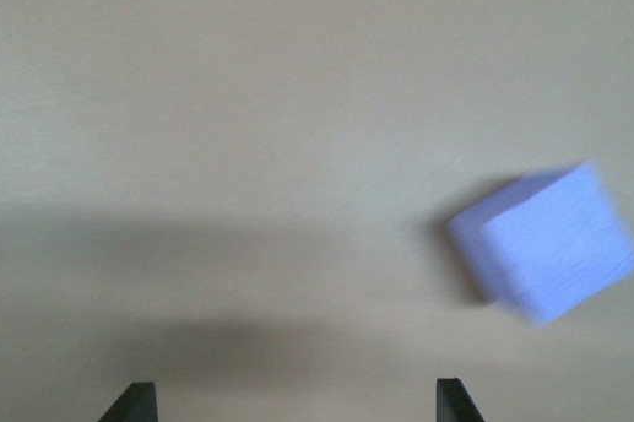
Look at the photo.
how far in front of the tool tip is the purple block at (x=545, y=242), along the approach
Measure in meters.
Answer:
0.070 m.
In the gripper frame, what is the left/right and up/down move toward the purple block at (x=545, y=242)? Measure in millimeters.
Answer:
Right: 116 mm and up: 38 mm.
